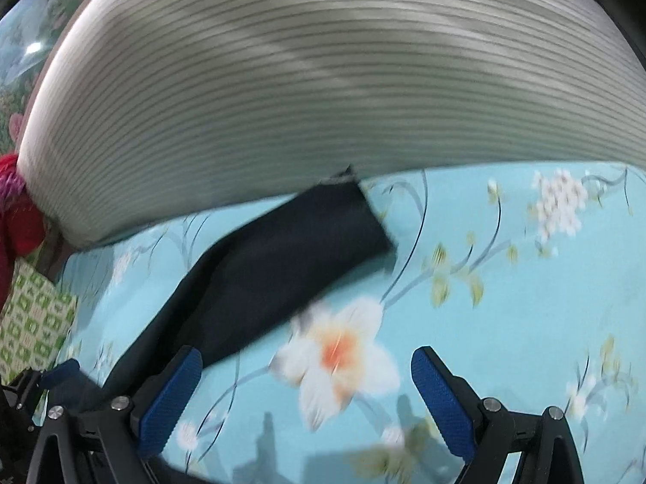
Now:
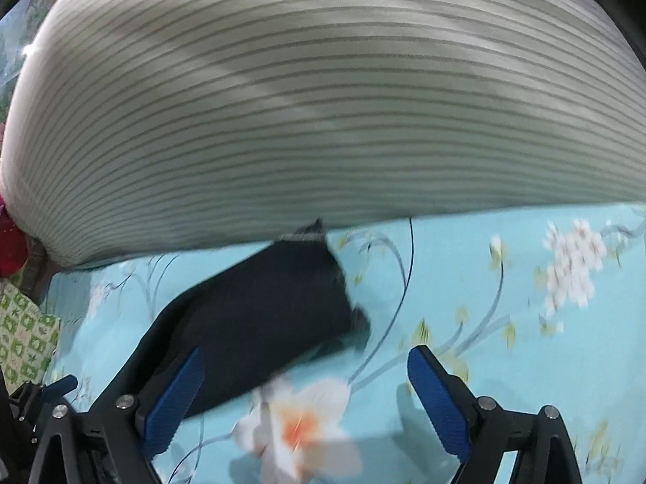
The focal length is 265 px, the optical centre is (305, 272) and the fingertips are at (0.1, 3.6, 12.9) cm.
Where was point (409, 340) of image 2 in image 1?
[430, 260]
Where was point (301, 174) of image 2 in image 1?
[334, 131]
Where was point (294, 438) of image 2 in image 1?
[332, 360]
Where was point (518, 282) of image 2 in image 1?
[513, 214]
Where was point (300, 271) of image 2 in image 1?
[334, 210]
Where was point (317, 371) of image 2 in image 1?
[352, 293]
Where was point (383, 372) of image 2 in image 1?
[410, 288]
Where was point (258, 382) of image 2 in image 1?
[294, 313]
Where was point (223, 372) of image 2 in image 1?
[259, 310]
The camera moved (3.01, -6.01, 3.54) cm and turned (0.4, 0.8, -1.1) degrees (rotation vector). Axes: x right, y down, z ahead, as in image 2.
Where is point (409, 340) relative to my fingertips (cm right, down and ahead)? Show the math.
Same point in image 1: (430, 260)
Lens distortion: too large to triangulate
Estimated depth ≈ 19.2 cm
Right of the camera ≈ 8.1 cm
Down from the camera ≈ 5.4 cm
Offset = (right, down, depth) - fingertips = (8.1, 5.4, 19.2) - (0.1, 3.6, 12.9) = (8.0, 1.8, 6.3) cm
Would closing now pinch that exact spot? no
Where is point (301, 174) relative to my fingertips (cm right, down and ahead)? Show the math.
Same point in image 1: (334, 131)
Lens distortion: too large to triangulate
Estimated depth ≈ 20.0 cm
Right of the camera ≈ -0.3 cm
Down from the camera ≈ -7.7 cm
Offset = (right, down, depth) - fingertips = (-0.3, -7.7, 20.0) - (0.1, 3.6, 12.9) = (-0.4, -11.3, 7.1) cm
Would closing now pinch that exact spot? no
